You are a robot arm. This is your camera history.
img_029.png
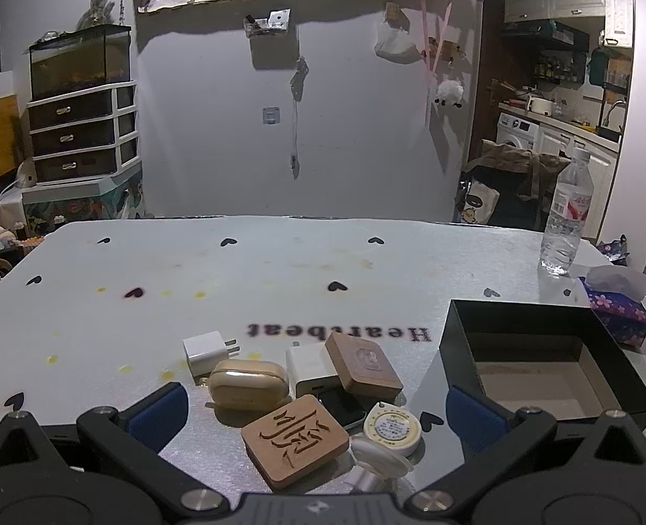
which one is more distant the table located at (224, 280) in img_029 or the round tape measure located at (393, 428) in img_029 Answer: the table
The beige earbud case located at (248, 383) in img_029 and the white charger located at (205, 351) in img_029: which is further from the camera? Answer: the white charger
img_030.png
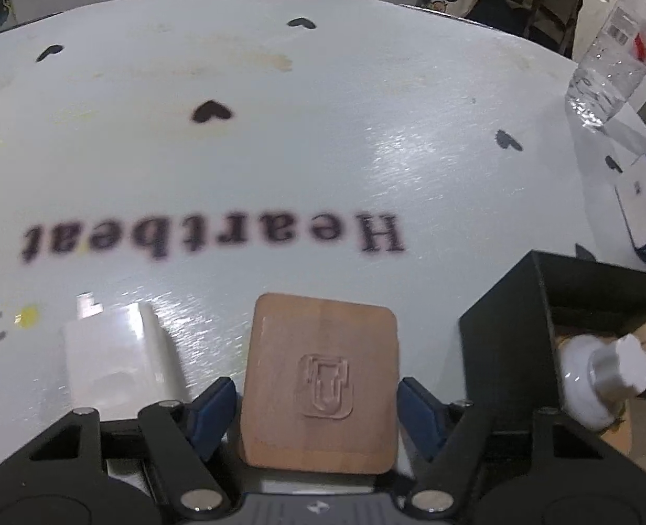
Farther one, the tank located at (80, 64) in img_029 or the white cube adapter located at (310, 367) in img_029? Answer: the tank
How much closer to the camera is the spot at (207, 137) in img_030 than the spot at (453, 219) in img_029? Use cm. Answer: 111.6 cm
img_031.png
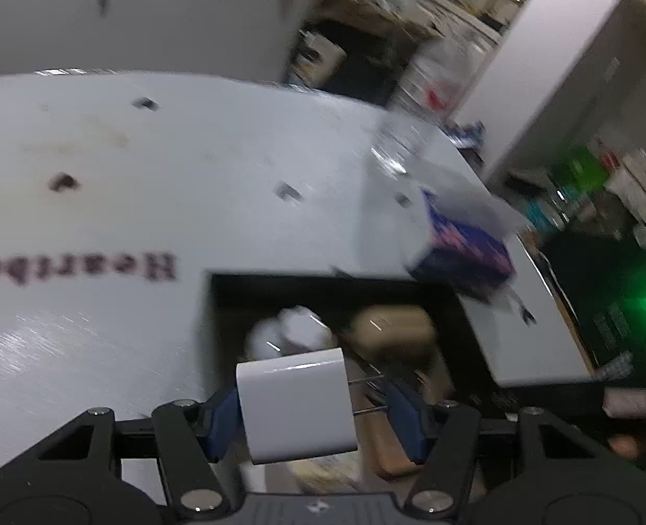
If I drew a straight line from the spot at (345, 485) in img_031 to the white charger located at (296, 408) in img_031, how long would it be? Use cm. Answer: around 13.0 cm
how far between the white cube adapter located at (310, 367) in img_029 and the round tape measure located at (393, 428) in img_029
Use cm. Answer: around 9.5 cm
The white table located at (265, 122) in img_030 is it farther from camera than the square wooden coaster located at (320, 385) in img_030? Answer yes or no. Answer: yes
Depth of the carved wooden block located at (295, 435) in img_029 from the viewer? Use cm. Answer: around 29.1 cm
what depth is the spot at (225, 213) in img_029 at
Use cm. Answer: around 131.2 cm
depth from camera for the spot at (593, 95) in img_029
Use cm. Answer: around 217.2 cm
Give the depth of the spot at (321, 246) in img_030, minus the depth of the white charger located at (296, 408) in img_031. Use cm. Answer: 7.5 cm
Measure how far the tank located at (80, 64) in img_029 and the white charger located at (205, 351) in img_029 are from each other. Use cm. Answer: around 103.8 cm
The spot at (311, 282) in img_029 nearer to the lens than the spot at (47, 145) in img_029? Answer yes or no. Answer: yes
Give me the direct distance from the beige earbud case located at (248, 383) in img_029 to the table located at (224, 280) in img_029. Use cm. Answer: around 24.2 cm
